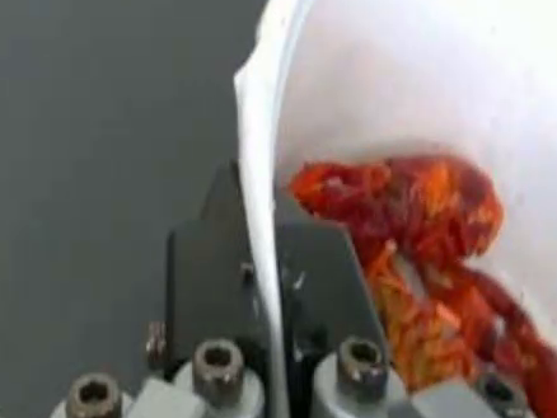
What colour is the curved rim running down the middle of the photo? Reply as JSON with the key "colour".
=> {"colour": "white"}
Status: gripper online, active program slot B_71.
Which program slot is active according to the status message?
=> The active program slot is B_71.
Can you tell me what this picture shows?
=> A close-up from a gripper's camera shows the rim of a white container with reddish-orange, food-like pieces inside it, next to a plain dark grey surface.
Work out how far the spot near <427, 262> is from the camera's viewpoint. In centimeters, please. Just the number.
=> 21.2
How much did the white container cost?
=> Can't tell from the photo.
